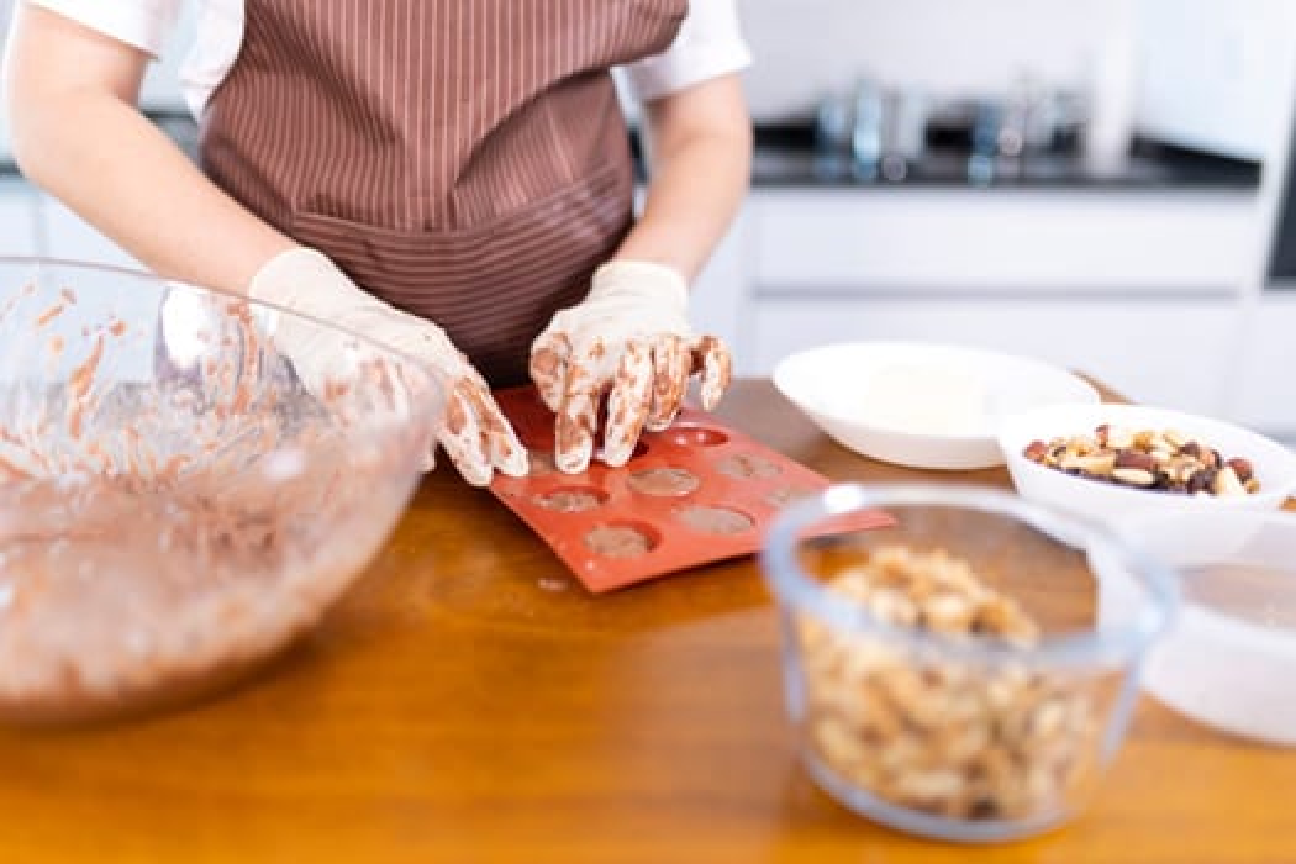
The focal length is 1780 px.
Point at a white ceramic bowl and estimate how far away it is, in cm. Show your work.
Position in the image: (922, 398)
Edge pixels: (776, 386), (1097, 401)
Apparent span = sqrt((1097 - 776)^2 + (401 - 386)^2) = 321 px
Real span ≈ 20.9 cm
Depth = focal length * real span / apparent span = 1780 * 20.9 / 321 = 115.9 cm
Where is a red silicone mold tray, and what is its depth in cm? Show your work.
Position in the image: (650, 497)
Edge pixels: (492, 487), (887, 517)
Apparent span = sqrt((887 - 492)^2 + (517 - 487)^2) = 396 px
Real span ≈ 21.6 cm
Depth = focal length * real span / apparent span = 1780 * 21.6 / 396 = 97.1 cm
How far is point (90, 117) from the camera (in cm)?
114.6
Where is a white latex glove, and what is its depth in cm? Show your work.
Position in the image: (396, 332)
Edge pixels: (265, 265), (527, 462)
Apparent span = sqrt((527 - 265)^2 + (462 - 265)^2) = 328 px
Real span ≈ 19.3 cm
Depth = focal length * real span / apparent span = 1780 * 19.3 / 328 = 104.7 cm
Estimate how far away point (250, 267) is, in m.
1.12
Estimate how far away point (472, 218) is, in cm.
122.8
